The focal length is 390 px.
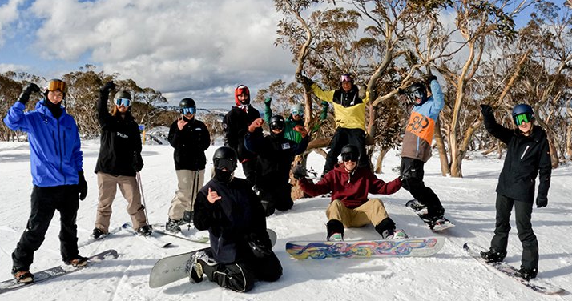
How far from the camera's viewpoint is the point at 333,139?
19.8ft

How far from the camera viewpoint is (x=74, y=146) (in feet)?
13.2

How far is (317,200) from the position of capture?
663 cm

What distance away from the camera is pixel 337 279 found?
12.6ft

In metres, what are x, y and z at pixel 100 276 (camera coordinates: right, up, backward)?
(-1.88, -1.28, -3.90)

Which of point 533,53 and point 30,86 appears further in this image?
point 533,53

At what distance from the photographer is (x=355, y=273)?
396cm

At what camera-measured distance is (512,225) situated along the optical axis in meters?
6.25

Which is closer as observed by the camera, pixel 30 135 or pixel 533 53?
pixel 30 135

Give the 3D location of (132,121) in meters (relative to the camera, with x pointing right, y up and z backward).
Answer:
(-2.06, 0.39, -5.12)

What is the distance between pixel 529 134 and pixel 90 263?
498cm

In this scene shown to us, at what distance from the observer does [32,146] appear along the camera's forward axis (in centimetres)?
375

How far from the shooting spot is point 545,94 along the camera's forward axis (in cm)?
2201

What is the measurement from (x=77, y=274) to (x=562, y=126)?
3397cm

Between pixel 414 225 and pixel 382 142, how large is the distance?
41.9 feet

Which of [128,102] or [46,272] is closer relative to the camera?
[46,272]

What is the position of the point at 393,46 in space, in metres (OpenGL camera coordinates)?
(2.60, 2.53, -9.35)

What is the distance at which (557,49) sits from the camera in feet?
70.3

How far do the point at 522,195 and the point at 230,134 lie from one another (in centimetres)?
382

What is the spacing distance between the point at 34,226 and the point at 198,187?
2.21 metres

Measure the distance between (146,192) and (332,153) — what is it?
6.08m

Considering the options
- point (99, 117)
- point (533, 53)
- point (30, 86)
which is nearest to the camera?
point (30, 86)

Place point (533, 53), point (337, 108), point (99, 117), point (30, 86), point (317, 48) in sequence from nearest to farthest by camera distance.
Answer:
point (30, 86)
point (99, 117)
point (337, 108)
point (317, 48)
point (533, 53)
